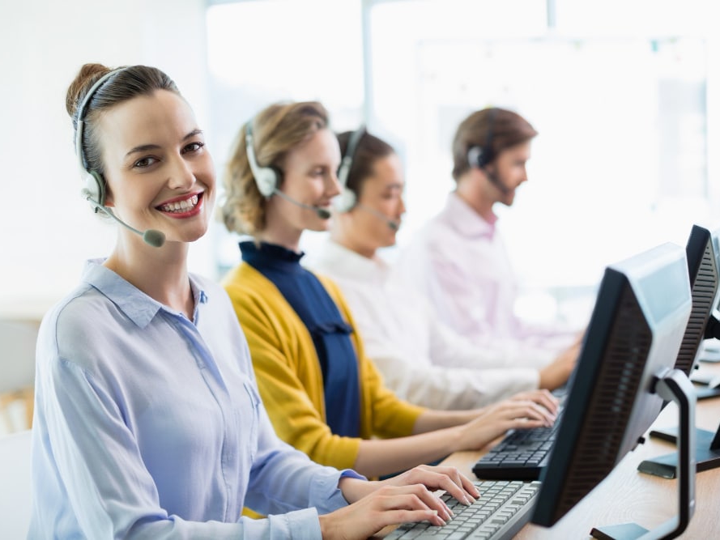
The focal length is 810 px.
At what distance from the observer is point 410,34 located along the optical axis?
14.4 ft

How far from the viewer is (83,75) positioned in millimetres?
1228

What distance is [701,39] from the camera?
3.77 m

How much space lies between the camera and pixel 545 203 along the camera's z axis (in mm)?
3913

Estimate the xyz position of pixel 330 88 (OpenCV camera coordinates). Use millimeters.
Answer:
(-165, -1000, 4485)

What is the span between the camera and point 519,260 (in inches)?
157

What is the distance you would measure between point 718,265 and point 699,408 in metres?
0.51

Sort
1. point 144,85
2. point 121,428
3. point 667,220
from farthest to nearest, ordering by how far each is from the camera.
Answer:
point 667,220 → point 144,85 → point 121,428

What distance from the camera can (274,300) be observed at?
5.72 feet

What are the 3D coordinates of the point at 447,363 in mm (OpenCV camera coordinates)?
(272, 292, 2530)

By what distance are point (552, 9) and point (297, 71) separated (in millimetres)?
1407

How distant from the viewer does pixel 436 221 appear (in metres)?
2.99

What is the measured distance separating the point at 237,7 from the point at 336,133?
2579 millimetres

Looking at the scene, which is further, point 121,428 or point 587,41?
point 587,41

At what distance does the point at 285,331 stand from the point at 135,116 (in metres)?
0.69

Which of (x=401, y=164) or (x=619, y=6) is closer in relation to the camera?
(x=401, y=164)

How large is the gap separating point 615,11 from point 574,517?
3.49 meters

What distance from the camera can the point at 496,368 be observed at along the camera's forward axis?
248cm

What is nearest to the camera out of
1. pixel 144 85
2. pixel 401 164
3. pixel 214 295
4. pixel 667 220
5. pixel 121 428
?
pixel 121 428

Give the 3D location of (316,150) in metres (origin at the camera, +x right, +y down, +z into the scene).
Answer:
(-0.11, -0.29, 1.97)

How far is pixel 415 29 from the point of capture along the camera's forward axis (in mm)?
4378

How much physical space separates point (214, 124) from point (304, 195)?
9.95ft

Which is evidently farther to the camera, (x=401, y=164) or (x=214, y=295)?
(x=401, y=164)
